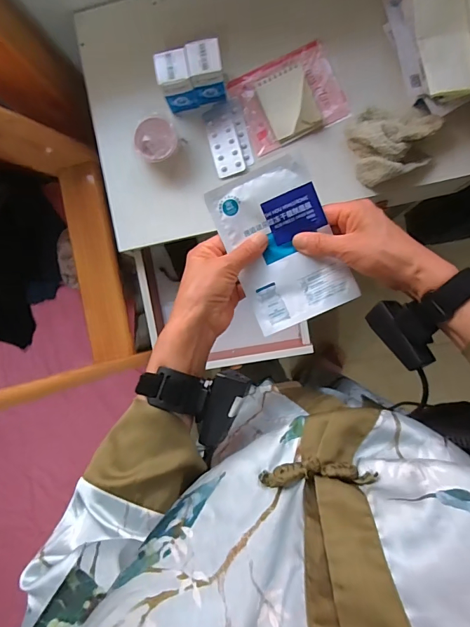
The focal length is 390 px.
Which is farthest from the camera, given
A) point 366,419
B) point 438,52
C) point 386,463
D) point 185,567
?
point 438,52

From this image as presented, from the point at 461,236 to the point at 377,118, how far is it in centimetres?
59.4

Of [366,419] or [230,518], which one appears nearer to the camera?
[230,518]

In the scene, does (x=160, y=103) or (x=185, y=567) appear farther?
(x=160, y=103)

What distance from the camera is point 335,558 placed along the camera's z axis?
0.236 m

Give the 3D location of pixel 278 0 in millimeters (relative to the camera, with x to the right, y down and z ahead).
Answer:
(67, -482, 605)

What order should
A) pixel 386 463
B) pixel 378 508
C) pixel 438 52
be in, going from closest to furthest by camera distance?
pixel 378 508
pixel 386 463
pixel 438 52

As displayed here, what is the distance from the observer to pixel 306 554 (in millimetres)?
240

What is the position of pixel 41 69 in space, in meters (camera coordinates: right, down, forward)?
(-0.304, -0.385, 0.618)

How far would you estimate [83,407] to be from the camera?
0.896m

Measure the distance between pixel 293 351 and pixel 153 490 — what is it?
14.92 inches

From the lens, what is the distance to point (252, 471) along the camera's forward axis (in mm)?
290

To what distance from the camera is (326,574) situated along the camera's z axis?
0.758ft

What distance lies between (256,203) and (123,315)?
39.5 centimetres

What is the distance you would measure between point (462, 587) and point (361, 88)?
2.072ft

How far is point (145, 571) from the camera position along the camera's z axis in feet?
0.698

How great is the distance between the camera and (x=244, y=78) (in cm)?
60.9

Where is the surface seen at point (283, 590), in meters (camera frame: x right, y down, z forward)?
(0.026, 0.147, 0.209)

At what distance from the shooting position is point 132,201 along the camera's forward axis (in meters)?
0.638

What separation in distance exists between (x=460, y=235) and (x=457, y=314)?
0.820 m

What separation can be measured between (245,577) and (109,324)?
21.47 inches

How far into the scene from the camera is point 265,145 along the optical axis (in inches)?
24.17
